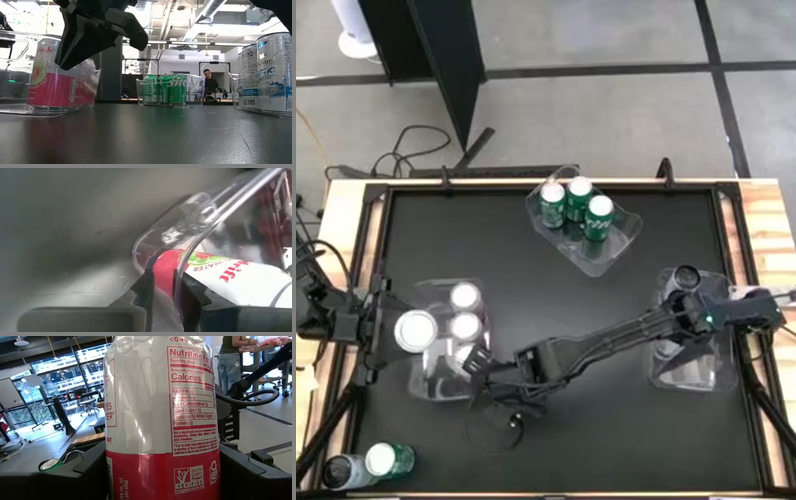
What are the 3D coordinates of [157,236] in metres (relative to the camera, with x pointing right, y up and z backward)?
(0.013, 0.016, -0.178)

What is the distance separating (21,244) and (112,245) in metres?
0.075

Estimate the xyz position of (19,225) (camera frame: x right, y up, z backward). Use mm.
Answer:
(-102, 20, -123)

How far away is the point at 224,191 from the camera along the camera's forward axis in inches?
8.87

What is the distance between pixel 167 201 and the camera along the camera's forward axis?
18.4cm

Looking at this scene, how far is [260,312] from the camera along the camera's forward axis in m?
0.035

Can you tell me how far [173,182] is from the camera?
0.185 m

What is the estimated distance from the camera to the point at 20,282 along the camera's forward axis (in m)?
0.126

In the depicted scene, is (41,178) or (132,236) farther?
(132,236)

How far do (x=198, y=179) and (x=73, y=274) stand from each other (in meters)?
0.191

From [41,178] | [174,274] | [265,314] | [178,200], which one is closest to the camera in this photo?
[265,314]

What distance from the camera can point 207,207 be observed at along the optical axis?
209 mm

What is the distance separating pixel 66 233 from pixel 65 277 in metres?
0.040

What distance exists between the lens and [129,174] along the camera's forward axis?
0.160 meters

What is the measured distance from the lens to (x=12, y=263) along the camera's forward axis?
12.2 centimetres

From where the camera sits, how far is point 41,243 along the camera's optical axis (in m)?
0.130

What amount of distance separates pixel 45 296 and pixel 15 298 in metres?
0.020

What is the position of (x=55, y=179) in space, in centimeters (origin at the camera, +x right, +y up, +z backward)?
(-7.8, 6.1, -13.1)

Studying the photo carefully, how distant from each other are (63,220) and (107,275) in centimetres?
6.6

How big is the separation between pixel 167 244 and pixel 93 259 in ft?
0.274

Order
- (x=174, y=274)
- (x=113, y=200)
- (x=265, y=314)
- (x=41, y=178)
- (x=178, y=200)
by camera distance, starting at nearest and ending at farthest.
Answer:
(x=265, y=314) < (x=174, y=274) < (x=41, y=178) < (x=113, y=200) < (x=178, y=200)

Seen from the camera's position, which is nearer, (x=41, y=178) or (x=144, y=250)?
(x=41, y=178)

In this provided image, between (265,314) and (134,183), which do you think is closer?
(265,314)
